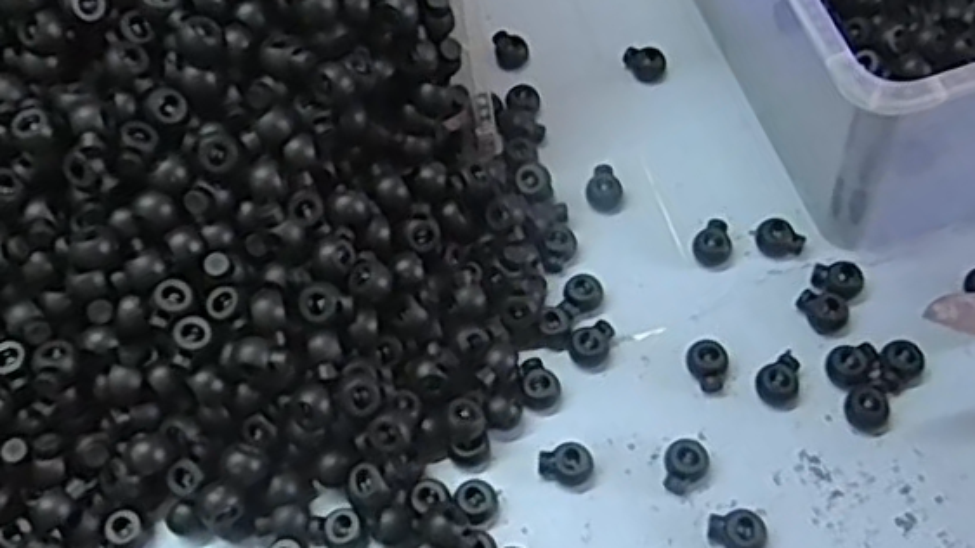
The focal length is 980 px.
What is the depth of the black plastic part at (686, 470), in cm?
40.1
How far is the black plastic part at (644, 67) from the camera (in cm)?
51.3
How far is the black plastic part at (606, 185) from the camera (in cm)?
47.7
